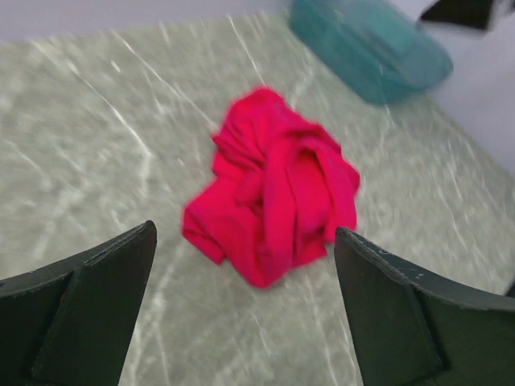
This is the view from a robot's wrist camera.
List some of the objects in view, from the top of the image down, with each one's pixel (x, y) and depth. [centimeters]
- teal plastic container: [370, 45]; 76.2 cm
- red cloth: [281, 190]; 33.6 cm

